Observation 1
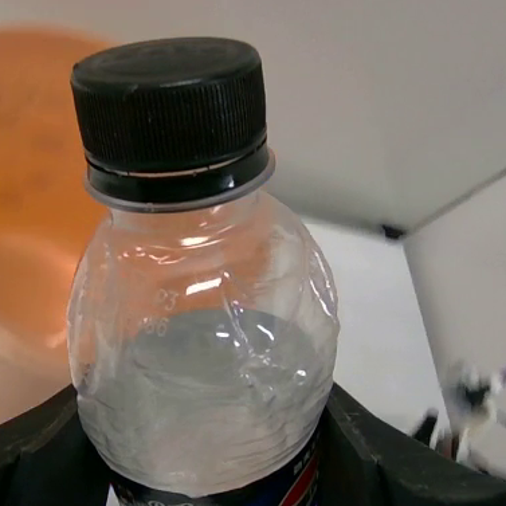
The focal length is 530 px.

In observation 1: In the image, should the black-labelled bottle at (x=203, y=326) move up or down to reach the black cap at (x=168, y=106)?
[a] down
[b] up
b
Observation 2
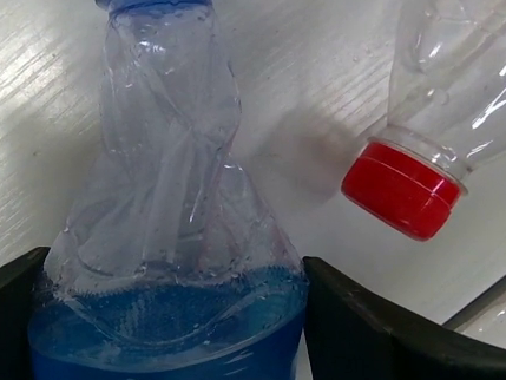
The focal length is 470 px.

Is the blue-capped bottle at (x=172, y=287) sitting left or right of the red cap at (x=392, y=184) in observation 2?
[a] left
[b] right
a
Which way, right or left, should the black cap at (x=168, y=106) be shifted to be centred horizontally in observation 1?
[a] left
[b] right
b
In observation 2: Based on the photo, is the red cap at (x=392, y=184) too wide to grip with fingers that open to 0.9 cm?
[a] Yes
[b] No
a
